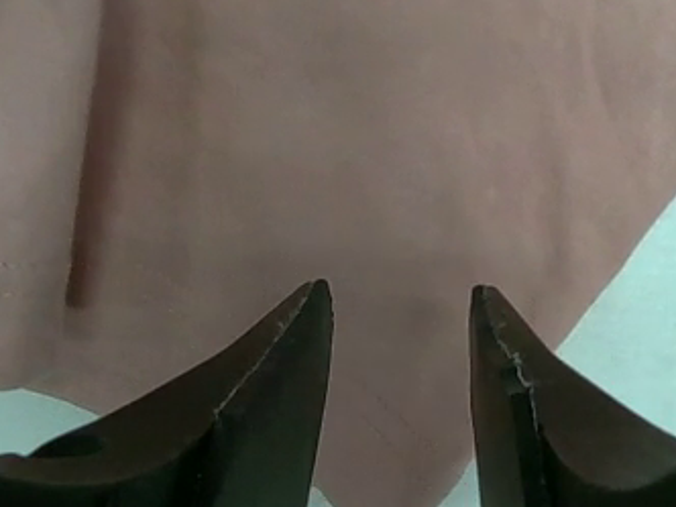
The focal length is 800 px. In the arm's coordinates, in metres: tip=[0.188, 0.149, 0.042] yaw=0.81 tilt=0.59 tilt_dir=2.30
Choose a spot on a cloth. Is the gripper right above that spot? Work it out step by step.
Cloth: pixel (383, 7)
Going straight down, the gripper lands at: (396, 248)
Gap right in the image ≈ -0.002 m
Gap up in the image ≈ 0.053 m
Image right, in the arm's axes = (cos(yaw), sin(yaw)) = (cos(0.81), sin(0.81)) = (0.689, 0.724)
Image up, in the arm's axes = (-sin(yaw), cos(yaw)) = (-0.724, 0.689)
Move = gap right * image right + gap up * image up = -0.002 * (0.689, 0.724) + 0.053 * (-0.724, 0.689) = (-0.040, 0.035) m
Target = tip + move = (0.188, 0.149) + (-0.040, 0.035) = (0.148, 0.184) m
Length of the move = sqrt((-0.040)^2 + 0.035^2) = 0.053 m
Lined up (within 0.02 m)? 0.053 >= 0.02, so no
